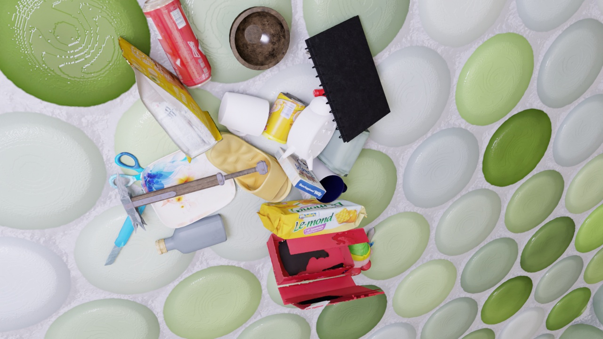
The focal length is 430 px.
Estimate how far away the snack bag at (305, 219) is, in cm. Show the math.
Edges: (261, 222), (366, 213)
Physical span: about 25.9 cm
Apparent span = sqrt((366 - 261)^2 + (222 - 213)^2) = 105 px
Depth = focal length * physical span / apparent span = 430 * 25.9 / 105 = 106.1 cm
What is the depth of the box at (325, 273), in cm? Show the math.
Edges: (268, 251), (373, 233)
Physical span: about 26.7 cm
Apparent span = sqrt((373 - 268)^2 + (251 - 233)^2) = 107 px
Depth = focal length * physical span / apparent span = 430 * 26.7 / 107 = 107.3 cm
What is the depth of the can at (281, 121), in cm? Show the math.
Edges: (294, 96), (270, 139)
Physical span: about 11.0 cm
Apparent span = sqrt((294 - 270)^2 + (139 - 96)^2) = 49 px
Depth = focal length * physical span / apparent span = 430 * 11.0 / 49 = 96.5 cm
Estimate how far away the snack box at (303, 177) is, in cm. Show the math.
Edges: (282, 149), (317, 198)
Physical span: about 14.0 cm
Apparent span = sqrt((317 - 282)^2 + (198 - 149)^2) = 60 px
Depth = focal length * physical span / apparent span = 430 * 14.0 / 60 = 100.3 cm
